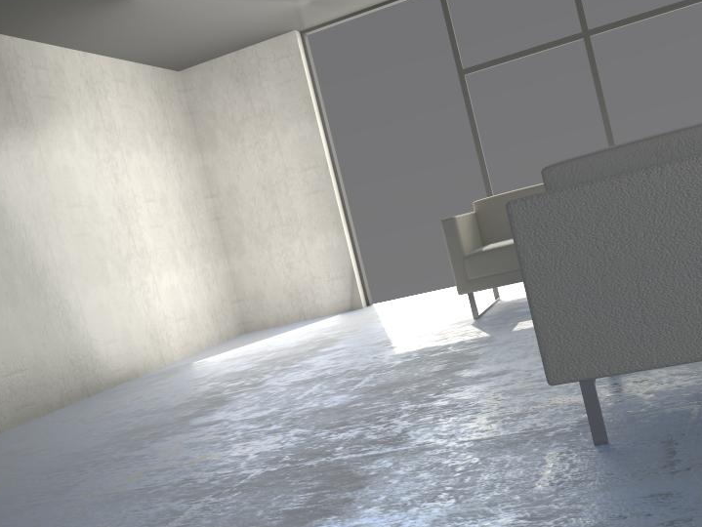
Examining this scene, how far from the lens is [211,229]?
7.88 meters

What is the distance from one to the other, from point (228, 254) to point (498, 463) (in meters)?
6.16

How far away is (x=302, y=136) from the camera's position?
25.1ft

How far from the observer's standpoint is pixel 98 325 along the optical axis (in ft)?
19.7

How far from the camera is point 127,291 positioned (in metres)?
6.43

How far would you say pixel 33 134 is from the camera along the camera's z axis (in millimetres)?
5814

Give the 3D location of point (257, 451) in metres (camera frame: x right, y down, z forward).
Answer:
(-0.31, 0.61, 2.80)

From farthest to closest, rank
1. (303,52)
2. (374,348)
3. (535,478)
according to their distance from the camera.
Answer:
(303,52)
(374,348)
(535,478)

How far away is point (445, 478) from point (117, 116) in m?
5.50

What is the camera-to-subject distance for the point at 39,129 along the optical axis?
5884 mm

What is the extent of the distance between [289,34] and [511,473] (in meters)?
6.23

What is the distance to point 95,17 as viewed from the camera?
5.88 meters

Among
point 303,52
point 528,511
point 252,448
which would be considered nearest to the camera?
point 528,511

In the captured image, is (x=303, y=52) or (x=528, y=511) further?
(x=303, y=52)

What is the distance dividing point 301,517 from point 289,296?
19.3 ft

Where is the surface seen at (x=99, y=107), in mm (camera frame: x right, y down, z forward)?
(-1940, -1199, 6622)

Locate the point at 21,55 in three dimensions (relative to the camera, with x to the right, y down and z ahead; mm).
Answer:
(-2259, -1431, 5890)

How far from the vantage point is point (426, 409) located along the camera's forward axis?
283 centimetres

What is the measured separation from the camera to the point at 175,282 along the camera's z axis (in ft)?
23.2

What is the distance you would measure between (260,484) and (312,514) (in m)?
0.42

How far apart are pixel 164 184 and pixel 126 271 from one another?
3.59ft

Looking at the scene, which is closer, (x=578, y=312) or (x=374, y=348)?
(x=578, y=312)

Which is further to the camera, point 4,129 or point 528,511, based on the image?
point 4,129
